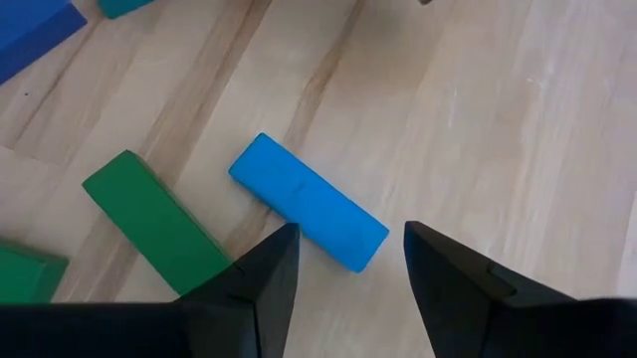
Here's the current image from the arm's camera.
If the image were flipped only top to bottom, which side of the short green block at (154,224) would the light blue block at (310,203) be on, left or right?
right
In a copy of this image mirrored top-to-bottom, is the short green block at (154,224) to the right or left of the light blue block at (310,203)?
left
